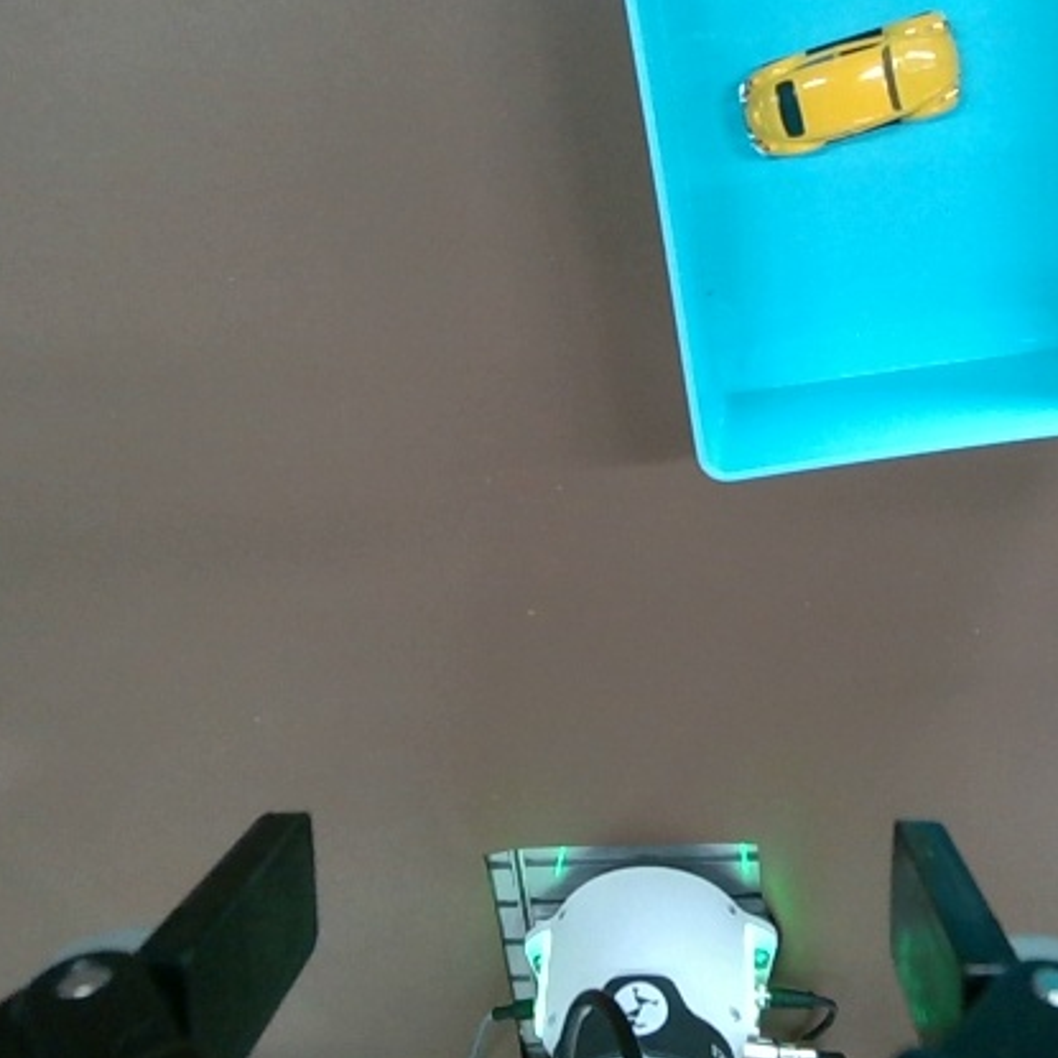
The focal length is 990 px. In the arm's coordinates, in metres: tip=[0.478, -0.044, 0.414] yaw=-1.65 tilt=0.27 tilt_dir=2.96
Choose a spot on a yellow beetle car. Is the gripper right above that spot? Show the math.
Yellow beetle car: pixel (893, 72)
Where the gripper would land: (667, 308)
Error right in the image ≈ 0.111 m
Error up in the image ≈ 0.121 m
Image right, in the arm's axes = (cos(yaw), sin(yaw)) = (cos(-1.65), sin(-1.65)) = (-0.079, -0.997)
Image up, in the arm's axes = (-sin(yaw), cos(yaw)) = (0.997, -0.079)
Move = error right × image right + error up × image up = 0.111 × (-0.079, -0.997) + 0.121 × (0.997, -0.079) = (0.112, -0.120) m
Target = tip + move = (0.478, -0.044) + (0.112, -0.120) = (0.590, -0.164) m
Length of the move = √(0.112² + (-0.120)²) = 0.164 m
Lined up (within 0.02 m)? 0.164 ≥ 0.02, so no
